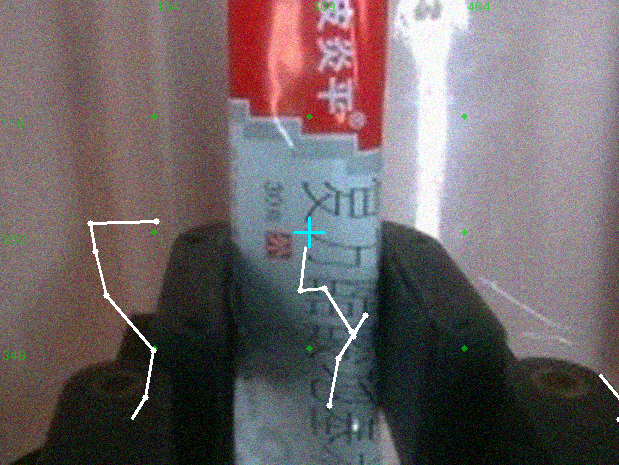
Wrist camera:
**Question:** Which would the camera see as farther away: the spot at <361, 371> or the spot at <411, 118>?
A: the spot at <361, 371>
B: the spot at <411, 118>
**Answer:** B

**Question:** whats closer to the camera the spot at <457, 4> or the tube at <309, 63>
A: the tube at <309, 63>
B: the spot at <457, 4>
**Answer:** A

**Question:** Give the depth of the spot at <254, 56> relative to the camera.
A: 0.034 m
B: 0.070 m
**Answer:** B

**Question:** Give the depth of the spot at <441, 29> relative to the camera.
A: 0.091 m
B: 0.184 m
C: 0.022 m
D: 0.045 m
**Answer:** B

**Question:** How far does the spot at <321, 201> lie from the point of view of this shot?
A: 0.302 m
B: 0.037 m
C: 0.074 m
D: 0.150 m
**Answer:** C

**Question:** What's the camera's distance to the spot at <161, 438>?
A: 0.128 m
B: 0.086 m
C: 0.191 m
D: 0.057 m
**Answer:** D

